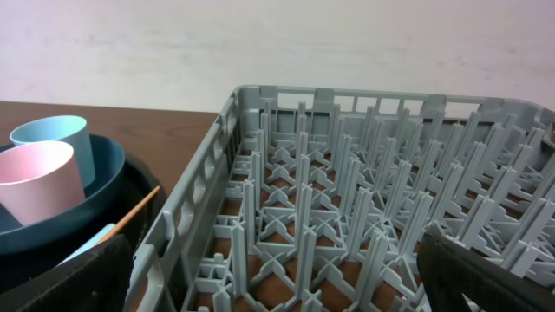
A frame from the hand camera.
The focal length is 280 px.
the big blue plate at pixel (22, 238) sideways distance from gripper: left 9 inches
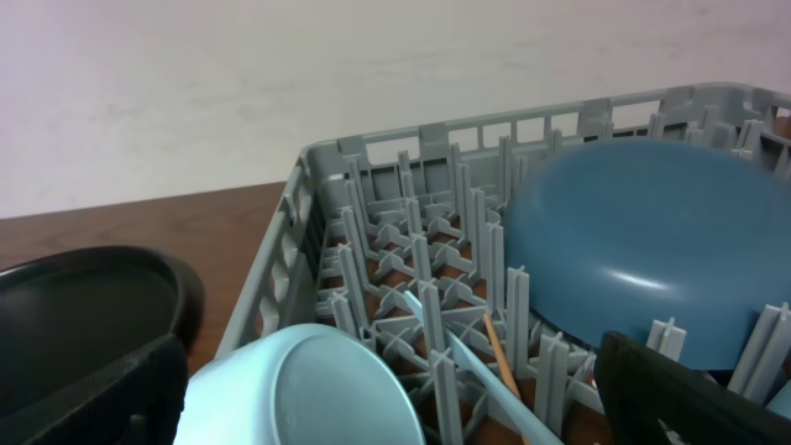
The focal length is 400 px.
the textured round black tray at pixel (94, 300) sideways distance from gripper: left 12 inches
